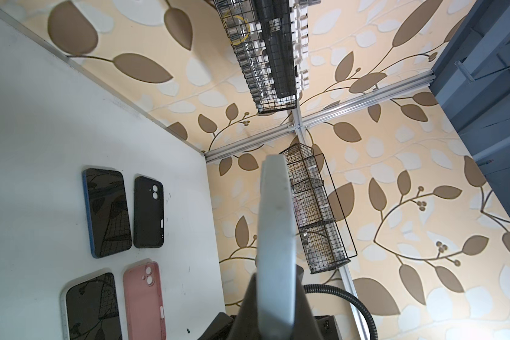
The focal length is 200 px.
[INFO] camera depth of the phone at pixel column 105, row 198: 372 mm
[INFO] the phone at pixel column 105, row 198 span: 147 mm
